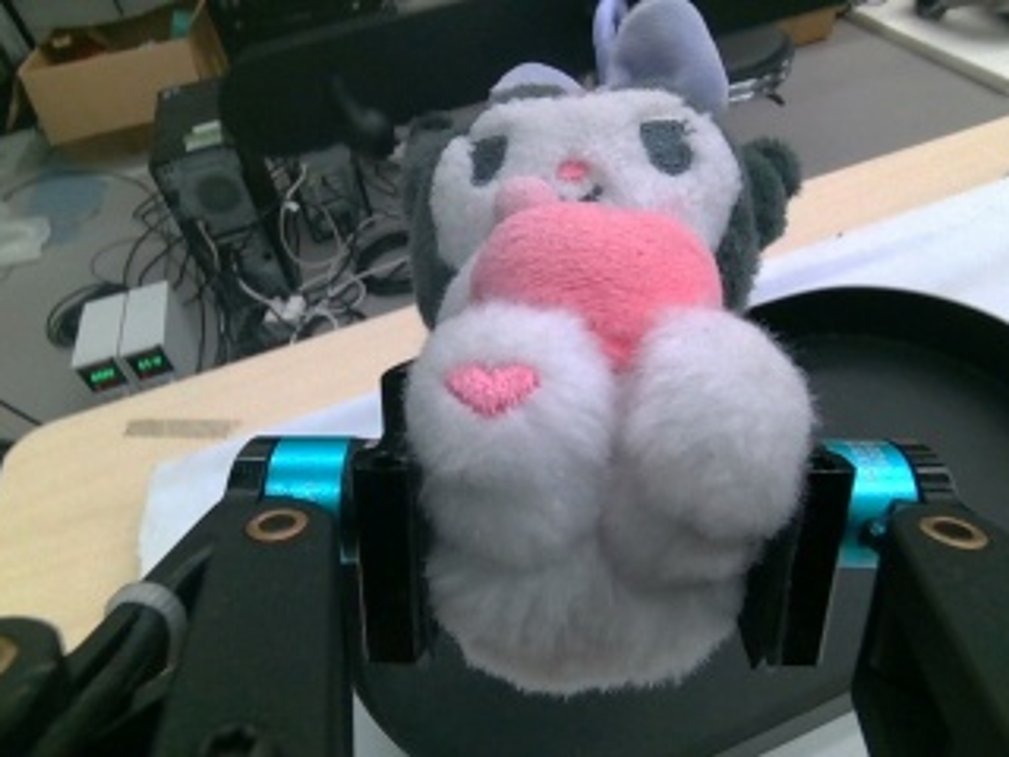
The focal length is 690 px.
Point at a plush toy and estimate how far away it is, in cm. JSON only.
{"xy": [610, 402], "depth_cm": 6.9}
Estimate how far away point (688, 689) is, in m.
0.229
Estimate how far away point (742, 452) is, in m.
0.065
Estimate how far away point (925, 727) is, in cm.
6.5
